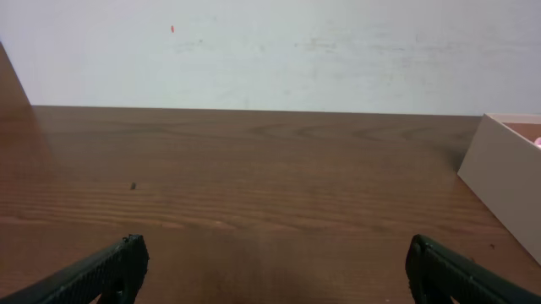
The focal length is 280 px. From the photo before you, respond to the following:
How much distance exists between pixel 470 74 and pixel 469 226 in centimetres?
38.3

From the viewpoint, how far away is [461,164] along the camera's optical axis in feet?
1.33

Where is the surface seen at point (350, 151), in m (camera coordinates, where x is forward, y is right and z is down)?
(0.473, 0.134, -0.002)

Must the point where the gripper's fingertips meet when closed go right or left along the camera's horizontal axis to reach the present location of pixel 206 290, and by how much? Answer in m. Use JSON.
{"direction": "left", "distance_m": 0.060}

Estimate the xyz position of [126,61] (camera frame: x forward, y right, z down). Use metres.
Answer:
(0.564, -0.302, -0.190)

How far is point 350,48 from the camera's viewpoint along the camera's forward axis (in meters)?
0.54

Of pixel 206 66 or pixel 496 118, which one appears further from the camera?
pixel 206 66

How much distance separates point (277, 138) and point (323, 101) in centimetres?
16.3

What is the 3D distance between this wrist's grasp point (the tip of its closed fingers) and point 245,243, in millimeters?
218

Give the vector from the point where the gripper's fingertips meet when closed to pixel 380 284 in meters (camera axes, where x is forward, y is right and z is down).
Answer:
(0.166, 0.105, 0.093)

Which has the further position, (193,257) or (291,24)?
(291,24)

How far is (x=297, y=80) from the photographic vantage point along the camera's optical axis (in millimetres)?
578

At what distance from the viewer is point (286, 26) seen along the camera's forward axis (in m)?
0.52

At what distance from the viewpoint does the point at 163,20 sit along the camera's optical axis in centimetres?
52.3

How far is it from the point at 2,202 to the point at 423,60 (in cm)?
72.1

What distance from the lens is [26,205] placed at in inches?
13.52

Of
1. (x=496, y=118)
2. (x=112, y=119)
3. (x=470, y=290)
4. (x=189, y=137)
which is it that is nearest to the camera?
(x=470, y=290)

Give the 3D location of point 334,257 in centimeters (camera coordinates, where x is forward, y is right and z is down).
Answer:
(28.7, 6.5, 11.0)

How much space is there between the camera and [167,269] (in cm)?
27.0

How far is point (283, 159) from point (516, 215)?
301mm

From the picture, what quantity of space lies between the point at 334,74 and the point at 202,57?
0.895 feet

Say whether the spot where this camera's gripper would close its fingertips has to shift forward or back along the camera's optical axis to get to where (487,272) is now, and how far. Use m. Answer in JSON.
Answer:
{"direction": "back", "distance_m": 0.028}

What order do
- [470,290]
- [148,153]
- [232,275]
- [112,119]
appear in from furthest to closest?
[112,119]
[148,153]
[232,275]
[470,290]

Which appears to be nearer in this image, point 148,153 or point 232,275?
point 232,275

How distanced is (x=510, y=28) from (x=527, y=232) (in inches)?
16.64

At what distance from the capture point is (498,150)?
0.34m

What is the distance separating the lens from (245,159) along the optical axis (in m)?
0.45
